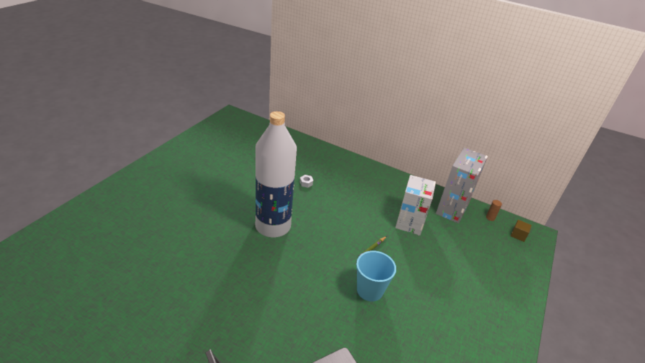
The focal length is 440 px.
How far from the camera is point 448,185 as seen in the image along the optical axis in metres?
1.116

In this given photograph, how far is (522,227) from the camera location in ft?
3.668

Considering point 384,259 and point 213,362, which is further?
point 384,259

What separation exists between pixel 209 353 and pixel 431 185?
67.2cm

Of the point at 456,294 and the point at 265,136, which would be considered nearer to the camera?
the point at 265,136

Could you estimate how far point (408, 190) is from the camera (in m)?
1.053

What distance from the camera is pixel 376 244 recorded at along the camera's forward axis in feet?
3.474

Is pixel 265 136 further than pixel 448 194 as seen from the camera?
No

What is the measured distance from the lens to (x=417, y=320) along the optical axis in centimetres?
91.0

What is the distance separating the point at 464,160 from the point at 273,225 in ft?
1.654

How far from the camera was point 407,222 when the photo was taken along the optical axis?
1.098 metres

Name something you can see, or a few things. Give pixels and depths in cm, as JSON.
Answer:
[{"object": "cube", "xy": [520, 230], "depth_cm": 111.6}, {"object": "box", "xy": [415, 204], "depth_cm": 106.0}, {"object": "cylinder", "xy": [494, 210], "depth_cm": 115.9}, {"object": "nut", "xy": [306, 181], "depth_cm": 123.7}]

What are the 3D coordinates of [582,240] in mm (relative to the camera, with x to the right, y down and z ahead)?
(1437, 329, 2427)

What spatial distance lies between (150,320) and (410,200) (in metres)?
0.625

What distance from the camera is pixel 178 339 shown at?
2.707 feet

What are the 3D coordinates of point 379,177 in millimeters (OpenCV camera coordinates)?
(166, -12, 1286)

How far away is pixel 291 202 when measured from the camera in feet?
3.352

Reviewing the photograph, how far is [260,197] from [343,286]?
270 mm
